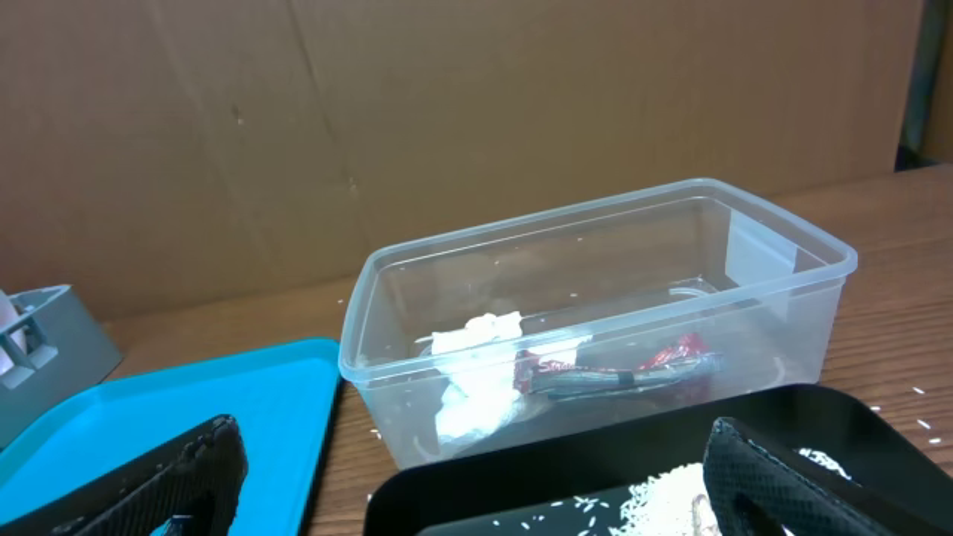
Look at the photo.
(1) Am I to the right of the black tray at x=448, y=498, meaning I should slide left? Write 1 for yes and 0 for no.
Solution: 1
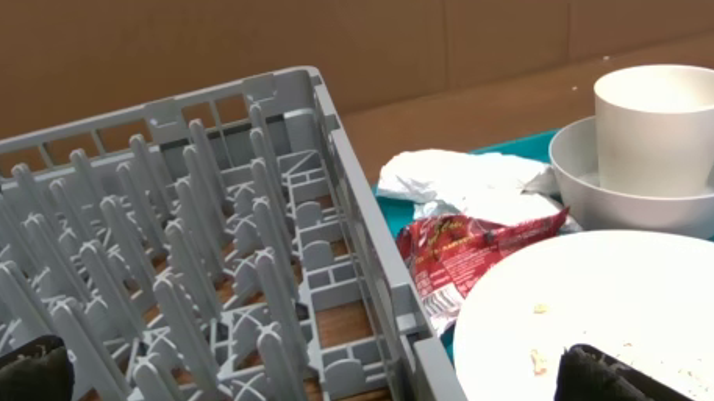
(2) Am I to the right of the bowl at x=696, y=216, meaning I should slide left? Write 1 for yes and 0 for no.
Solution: 0
